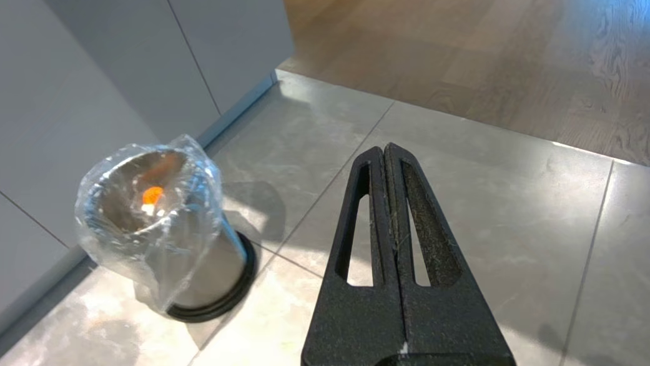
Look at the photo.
As far as I can tell, the spot at (321, 193) is 1002 millimeters from the camera.
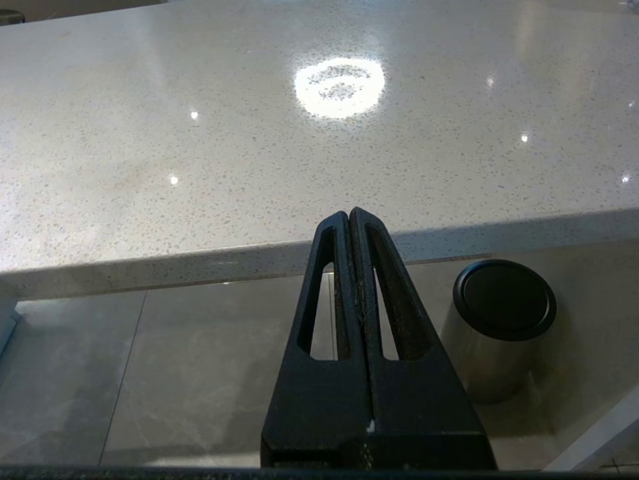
As far as I can tell, the spot at (452, 125) is 420 millimeters from the camera.
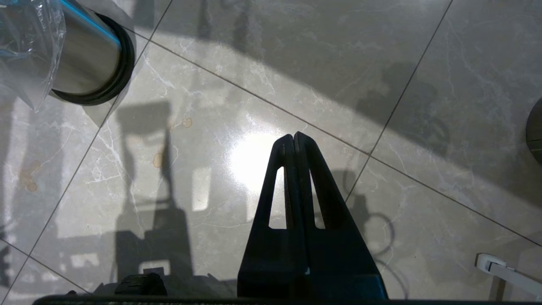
As far as I can tell, the spot at (241, 194) is 625 millimeters from the camera.
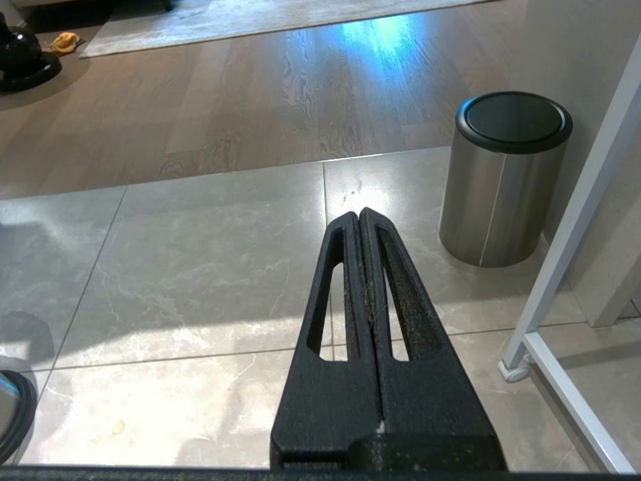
As far as I can tell, the spot at (278, 355) is 850 millimeters from the camera.
